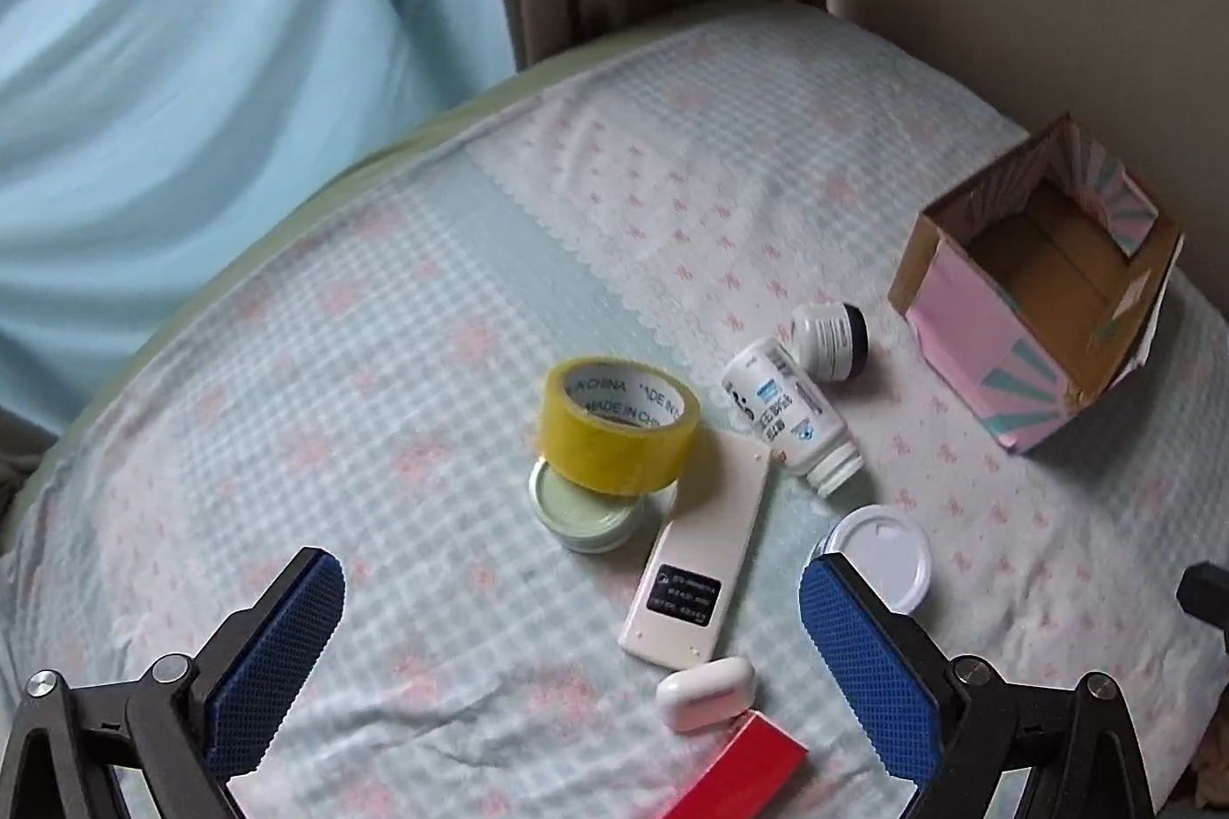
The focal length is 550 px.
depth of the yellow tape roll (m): 0.299
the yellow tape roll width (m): 0.090
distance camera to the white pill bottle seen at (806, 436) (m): 0.312
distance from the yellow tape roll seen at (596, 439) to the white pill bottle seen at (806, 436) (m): 0.130
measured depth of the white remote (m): 0.317
